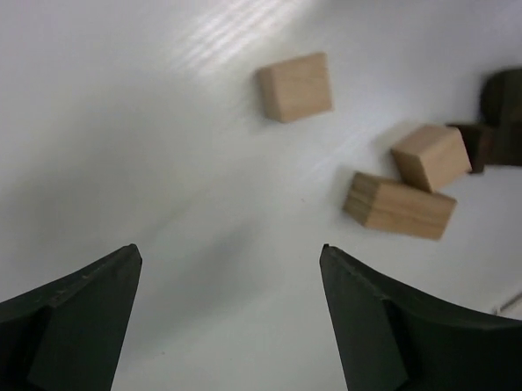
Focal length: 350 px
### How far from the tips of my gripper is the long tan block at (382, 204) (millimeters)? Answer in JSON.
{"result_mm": 111}

